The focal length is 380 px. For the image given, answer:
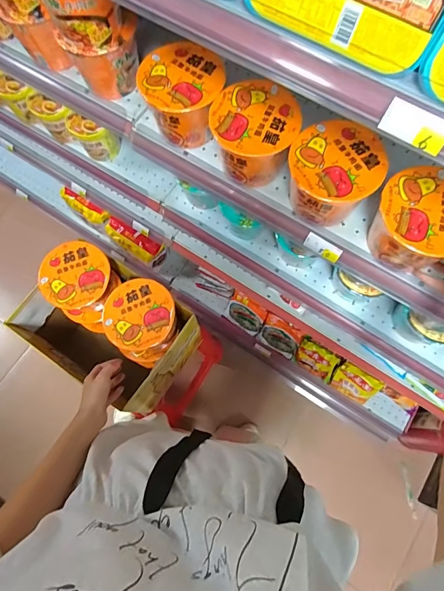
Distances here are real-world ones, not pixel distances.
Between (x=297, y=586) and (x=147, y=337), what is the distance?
0.48 m

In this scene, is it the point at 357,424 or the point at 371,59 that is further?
the point at 357,424

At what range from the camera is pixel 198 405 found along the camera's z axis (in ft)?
4.59

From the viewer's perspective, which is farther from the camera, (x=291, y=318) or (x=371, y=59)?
(x=291, y=318)

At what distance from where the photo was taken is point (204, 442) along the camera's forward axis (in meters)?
0.56

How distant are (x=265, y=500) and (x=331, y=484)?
94.7 centimetres

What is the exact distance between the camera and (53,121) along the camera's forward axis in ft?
3.04

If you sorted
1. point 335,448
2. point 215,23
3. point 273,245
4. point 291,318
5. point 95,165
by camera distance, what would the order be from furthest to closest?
point 335,448
point 291,318
point 95,165
point 273,245
point 215,23

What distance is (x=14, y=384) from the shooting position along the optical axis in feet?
4.76

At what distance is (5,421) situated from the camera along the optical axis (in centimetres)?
143.6

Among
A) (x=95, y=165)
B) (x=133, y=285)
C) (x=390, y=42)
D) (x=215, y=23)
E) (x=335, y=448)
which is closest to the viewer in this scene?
(x=390, y=42)

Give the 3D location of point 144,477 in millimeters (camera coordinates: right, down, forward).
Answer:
(-91, 215, 448)

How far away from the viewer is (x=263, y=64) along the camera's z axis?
51.6 cm

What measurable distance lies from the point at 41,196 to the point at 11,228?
1.269 ft

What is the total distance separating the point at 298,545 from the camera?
0.960 ft

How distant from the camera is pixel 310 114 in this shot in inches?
21.78

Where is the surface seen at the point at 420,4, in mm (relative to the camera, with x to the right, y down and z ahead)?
(158, -232, 304)

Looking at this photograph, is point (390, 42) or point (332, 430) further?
point (332, 430)

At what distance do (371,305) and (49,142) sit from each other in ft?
3.17

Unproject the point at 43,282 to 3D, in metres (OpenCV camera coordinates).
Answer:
(-0.337, -0.025, 0.719)

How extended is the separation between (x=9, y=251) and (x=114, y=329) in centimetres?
135.4

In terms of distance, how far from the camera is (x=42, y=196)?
57.78 inches

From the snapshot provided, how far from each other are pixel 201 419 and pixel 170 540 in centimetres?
105.5
